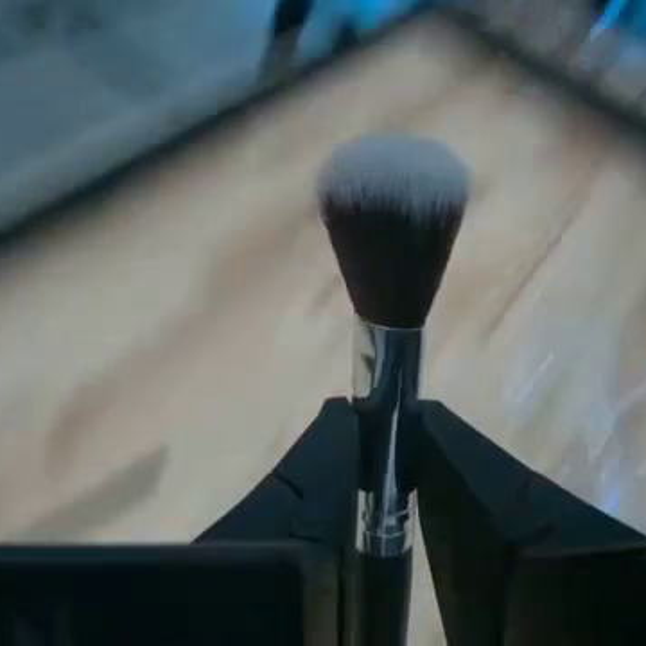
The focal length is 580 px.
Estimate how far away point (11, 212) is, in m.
0.355
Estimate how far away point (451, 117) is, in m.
0.547
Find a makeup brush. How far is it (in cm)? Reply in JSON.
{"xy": [393, 176], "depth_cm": 8.3}
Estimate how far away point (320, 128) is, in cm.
49.2
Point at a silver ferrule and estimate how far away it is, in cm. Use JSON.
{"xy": [386, 368], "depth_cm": 9.4}
